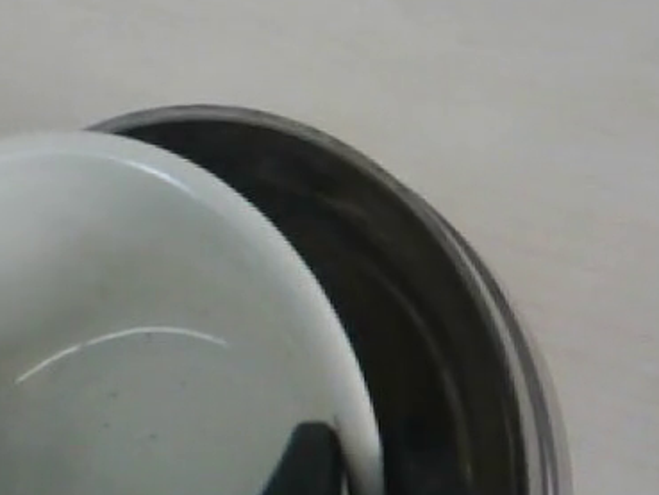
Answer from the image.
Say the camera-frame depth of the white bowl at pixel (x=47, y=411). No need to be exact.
156 millimeters
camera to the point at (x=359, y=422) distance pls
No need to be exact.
111 millimeters
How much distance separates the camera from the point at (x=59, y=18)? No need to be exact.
308 millimeters
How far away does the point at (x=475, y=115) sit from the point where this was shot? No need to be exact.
234 millimeters
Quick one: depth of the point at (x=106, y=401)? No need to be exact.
154 millimeters
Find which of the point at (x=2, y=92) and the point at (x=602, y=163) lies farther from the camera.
the point at (x=2, y=92)
